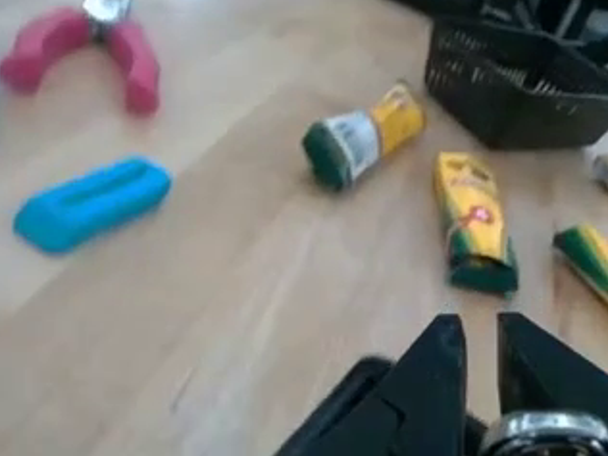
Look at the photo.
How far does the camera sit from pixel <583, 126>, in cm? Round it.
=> ~44 cm
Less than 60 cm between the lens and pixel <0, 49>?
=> Yes
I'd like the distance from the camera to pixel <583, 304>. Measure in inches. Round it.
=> ~12 in
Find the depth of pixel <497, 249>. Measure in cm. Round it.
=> ~28 cm
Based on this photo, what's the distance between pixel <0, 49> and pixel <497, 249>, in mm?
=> ~257 mm
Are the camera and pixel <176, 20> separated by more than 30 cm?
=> Yes
